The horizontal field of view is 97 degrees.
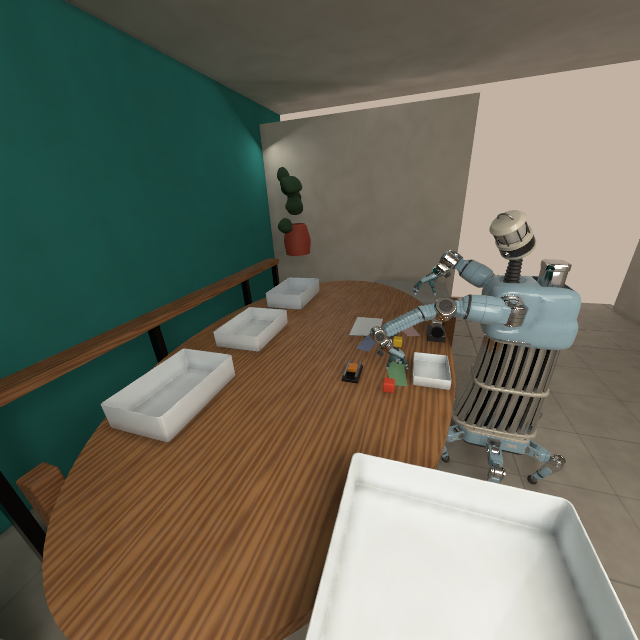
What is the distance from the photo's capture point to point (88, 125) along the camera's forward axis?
1.74 metres

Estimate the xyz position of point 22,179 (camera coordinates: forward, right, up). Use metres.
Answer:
(1.471, -1.543, 0.729)

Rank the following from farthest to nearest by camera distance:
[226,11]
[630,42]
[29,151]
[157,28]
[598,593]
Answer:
[630,42], [157,28], [226,11], [29,151], [598,593]

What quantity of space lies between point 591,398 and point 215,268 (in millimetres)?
3484

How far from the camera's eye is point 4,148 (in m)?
1.40

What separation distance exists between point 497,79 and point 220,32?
295.7cm

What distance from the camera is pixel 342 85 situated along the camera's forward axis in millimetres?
3043

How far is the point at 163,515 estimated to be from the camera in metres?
0.81

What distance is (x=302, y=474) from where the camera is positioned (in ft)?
2.98

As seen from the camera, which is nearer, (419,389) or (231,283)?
(419,389)

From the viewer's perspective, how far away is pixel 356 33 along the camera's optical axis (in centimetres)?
206.8

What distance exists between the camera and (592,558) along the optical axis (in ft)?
1.88

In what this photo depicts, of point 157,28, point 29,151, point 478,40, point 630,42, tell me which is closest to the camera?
point 29,151

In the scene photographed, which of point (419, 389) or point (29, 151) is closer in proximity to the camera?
point (419, 389)

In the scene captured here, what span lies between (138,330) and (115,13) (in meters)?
1.92

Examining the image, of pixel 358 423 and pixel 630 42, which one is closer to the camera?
pixel 358 423

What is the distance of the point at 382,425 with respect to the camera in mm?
1082

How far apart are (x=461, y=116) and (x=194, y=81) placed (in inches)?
101.77

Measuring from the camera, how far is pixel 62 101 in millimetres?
1606

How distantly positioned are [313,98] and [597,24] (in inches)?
100.12

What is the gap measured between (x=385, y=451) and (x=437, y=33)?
2.92 m

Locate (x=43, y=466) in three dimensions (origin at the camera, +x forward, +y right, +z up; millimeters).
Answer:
(1050, -1023, -542)

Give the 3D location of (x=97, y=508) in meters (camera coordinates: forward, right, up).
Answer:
(0.841, -0.660, -0.559)
